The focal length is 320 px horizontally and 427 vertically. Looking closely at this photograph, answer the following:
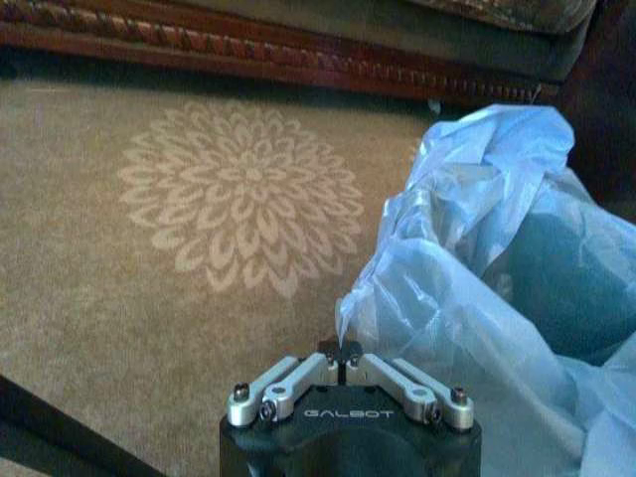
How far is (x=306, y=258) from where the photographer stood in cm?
53.0

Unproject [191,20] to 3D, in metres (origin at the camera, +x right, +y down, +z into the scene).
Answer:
(-0.239, -0.301, 0.583)

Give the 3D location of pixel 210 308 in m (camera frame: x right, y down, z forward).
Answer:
(-0.150, 0.067, 0.428)

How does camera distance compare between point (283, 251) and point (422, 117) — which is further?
point (422, 117)

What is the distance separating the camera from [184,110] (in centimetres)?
67.7

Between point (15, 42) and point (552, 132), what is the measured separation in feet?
2.38

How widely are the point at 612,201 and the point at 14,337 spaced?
2.640 feet

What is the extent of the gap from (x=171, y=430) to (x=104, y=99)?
1.733ft

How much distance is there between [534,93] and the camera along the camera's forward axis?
107.2 centimetres

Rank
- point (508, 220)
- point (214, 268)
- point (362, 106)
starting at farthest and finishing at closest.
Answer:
point (362, 106), point (214, 268), point (508, 220)

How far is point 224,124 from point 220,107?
53 millimetres

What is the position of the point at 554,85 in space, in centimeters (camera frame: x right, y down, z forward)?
(78.9, -39.9, 110.0)

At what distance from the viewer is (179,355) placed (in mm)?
380

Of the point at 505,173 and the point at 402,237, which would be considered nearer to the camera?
the point at 402,237

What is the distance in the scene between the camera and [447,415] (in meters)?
0.12

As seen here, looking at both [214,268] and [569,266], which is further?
[214,268]

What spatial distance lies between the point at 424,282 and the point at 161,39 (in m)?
0.60

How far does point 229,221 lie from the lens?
0.53m

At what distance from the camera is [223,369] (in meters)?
0.39

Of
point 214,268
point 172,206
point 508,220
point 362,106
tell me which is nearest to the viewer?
point 508,220

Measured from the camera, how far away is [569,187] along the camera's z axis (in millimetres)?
262

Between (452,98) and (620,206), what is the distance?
0.51 m

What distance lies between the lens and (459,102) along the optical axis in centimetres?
93.8
